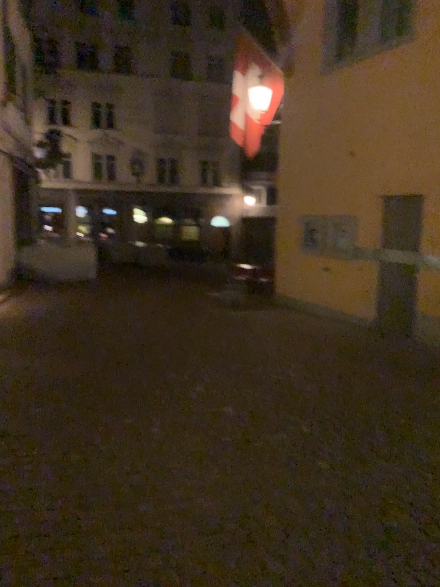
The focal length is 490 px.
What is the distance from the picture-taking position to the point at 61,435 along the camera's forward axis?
363cm

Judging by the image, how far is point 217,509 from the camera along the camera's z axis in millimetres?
2764

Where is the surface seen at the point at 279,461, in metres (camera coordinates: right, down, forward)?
(0.41, 1.18, 3.35)

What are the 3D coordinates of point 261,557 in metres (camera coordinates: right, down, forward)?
(0.20, 1.30, 2.38)

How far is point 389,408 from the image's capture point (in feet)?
14.6

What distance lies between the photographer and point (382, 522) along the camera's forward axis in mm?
2672

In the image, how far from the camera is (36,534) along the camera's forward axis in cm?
250

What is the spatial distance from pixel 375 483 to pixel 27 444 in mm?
2364

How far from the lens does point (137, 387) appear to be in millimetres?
4738

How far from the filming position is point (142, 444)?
3.52 meters

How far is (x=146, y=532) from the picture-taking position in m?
2.55

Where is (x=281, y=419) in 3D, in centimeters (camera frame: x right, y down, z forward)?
(52, 109, 407)

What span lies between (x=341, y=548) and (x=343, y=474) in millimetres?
769

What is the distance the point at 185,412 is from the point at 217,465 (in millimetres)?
934

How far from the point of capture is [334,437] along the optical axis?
375 cm
